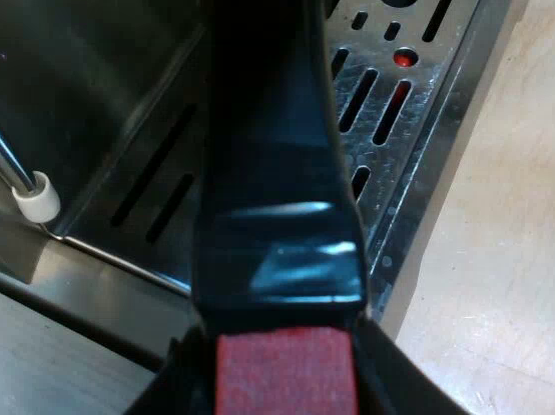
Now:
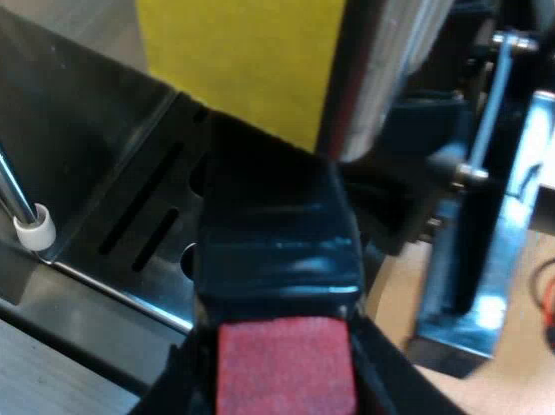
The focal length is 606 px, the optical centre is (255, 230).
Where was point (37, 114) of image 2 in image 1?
[28, 73]
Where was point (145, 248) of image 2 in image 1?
[160, 218]
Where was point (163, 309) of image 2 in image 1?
[181, 281]
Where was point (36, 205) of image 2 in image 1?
[34, 172]
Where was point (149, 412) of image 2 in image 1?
on the gripper
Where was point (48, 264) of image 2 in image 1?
[59, 239]
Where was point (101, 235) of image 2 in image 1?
[113, 207]
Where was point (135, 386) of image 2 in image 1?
[153, 363]
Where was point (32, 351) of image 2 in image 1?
[46, 331]
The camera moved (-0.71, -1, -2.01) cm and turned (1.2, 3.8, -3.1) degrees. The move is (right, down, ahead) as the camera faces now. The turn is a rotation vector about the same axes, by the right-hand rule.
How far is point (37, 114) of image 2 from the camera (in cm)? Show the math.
In image 1: (28, 73)
Lens distortion: small
Without the rotation = (28, 73) rotated by (-1.2, -3.8, 3.1) degrees = (-9, 69)
Shift in x = -9 − 37 = -46 px
Pixels from centre = -9 − 255 = -264 px
Depth = (focal length × move right − pixels from centre × move ahead) / shift = (606 × (-0.71) − (-264) × (-2.01)) / (-46) = (-430.26 − 530.64) / (-46) = -960.9 / (-46) = 20.9 cm
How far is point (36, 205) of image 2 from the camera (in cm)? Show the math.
In image 1: (34, 172)
Lens distortion: small
Without the rotation = (34, 172) rotated by (-1.2, -3.8, 3.1) degrees = (-9, 170)
Shift in x = -9 − 36 = -45 px
Pixels from centre = -9 − 255 = -264 px
Depth = (focal length × move right − pixels from centre × move ahead) / shift = (606 × (-0.71) − (-264) × (-2.01)) / (-45) = (-430.26 − 530.64) / (-45) = -960.9 / (-45) = 21.4 cm
